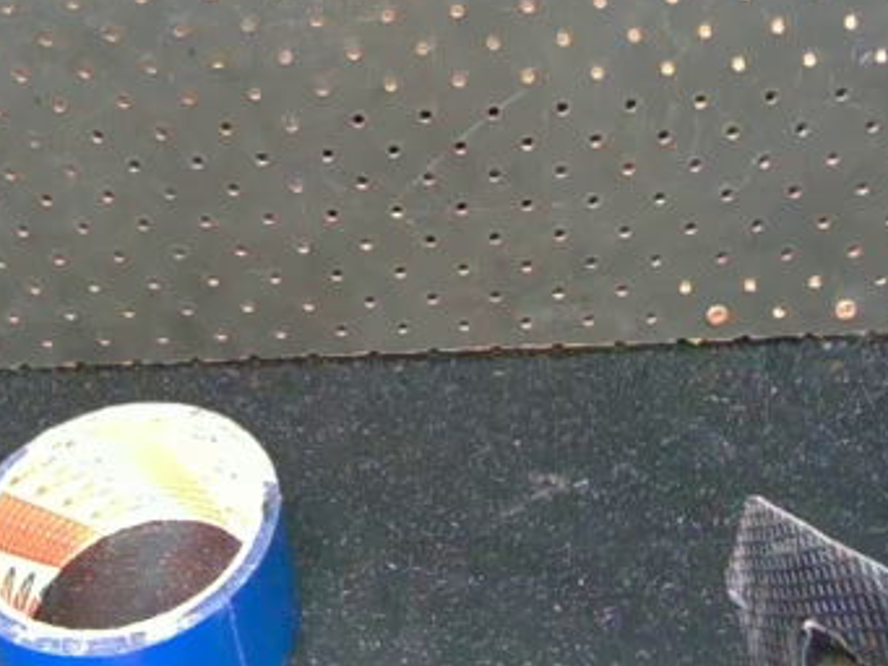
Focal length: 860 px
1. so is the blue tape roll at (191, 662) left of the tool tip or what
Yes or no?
Yes.
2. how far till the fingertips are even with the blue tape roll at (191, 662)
About 7.1 centimeters.
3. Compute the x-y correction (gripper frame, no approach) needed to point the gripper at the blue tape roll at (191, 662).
4.0 centimeters to the left, 12.6 centimeters down.
